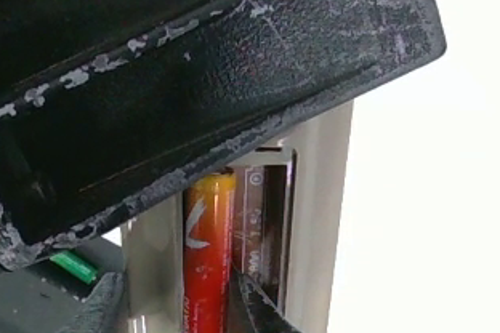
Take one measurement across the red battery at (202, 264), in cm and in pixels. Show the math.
True span ≈ 1.0 cm
Endpoints: (182, 263), (229, 266)
Apparent span = √((229 - 182)² + (266 - 263)²) = 47 px
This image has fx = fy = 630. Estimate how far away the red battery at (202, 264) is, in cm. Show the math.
Distance = focal length · true span / apparent span = 630 · 1.0 / 47 = 13.4 cm
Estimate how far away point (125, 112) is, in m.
0.108
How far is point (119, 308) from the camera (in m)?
0.122
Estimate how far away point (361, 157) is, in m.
0.321
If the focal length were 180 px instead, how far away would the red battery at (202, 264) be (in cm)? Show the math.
Distance = focal length · true span / apparent span = 180 · 1.0 / 47 = 3.8 cm
